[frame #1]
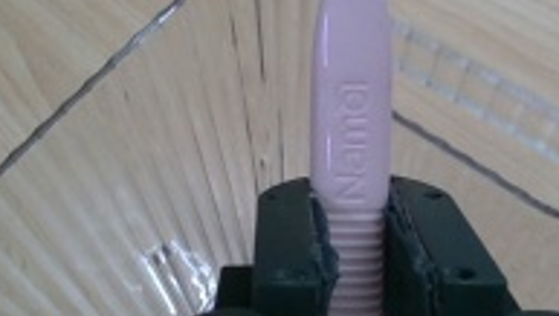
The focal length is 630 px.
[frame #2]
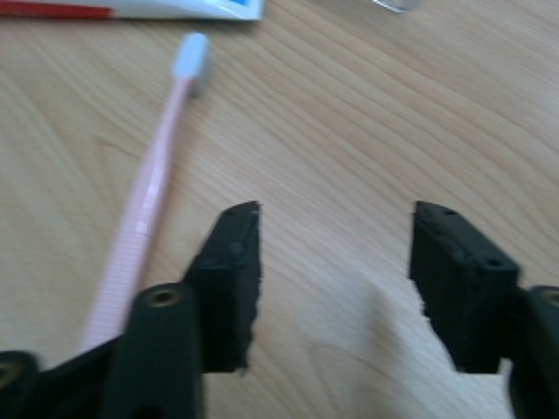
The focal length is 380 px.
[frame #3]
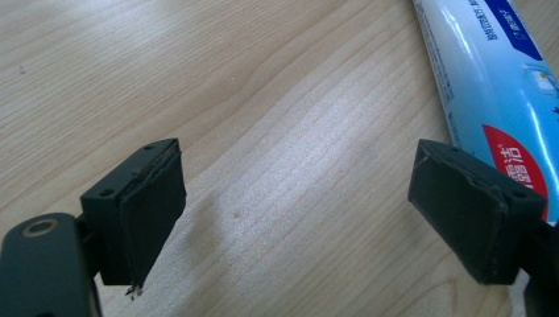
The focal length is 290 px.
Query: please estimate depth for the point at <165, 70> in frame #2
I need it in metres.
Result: approx. 0.194 m
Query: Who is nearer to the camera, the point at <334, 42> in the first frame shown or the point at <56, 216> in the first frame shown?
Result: the point at <334, 42> in the first frame shown
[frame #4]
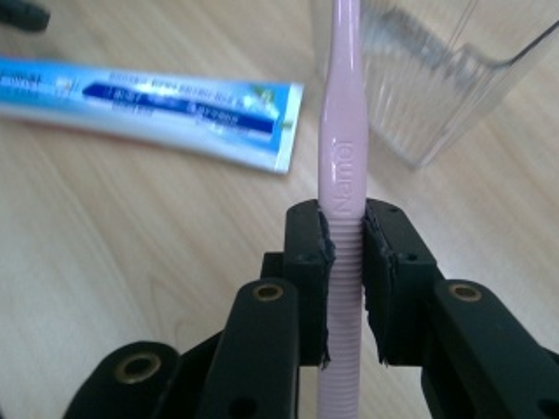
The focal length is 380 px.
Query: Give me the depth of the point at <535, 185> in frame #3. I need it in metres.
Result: approx. 0.093 m
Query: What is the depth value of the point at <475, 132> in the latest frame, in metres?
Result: approx. 0.229 m
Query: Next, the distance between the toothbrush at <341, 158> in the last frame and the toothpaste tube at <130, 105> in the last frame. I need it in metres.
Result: approx. 0.171 m
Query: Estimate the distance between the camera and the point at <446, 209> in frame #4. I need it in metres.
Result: approx. 0.217 m
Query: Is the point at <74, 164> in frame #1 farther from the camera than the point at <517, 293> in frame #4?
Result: yes
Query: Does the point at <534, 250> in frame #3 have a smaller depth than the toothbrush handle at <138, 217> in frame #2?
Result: yes
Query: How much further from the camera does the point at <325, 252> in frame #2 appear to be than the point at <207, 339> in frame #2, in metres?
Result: approx. 0.066 m
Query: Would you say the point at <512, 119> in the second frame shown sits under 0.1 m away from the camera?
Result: no
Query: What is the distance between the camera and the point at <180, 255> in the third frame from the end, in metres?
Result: approx. 0.145 m
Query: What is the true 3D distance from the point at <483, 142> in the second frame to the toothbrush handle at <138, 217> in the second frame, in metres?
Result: approx. 0.147 m
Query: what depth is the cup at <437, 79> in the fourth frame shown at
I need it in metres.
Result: approx. 0.143 m
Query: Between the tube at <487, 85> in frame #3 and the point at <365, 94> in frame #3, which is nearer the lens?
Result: the tube at <487, 85> in frame #3
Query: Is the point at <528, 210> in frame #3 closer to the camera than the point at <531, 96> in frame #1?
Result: yes
